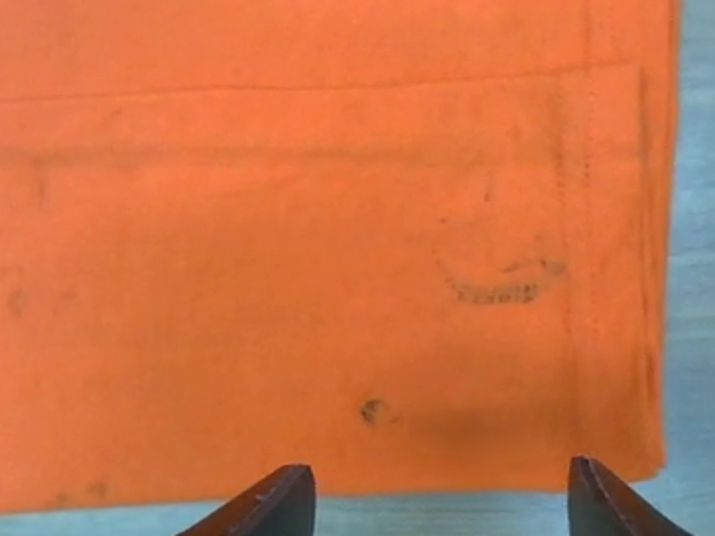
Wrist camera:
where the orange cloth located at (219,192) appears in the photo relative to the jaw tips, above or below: above
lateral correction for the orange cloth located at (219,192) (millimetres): left by 59
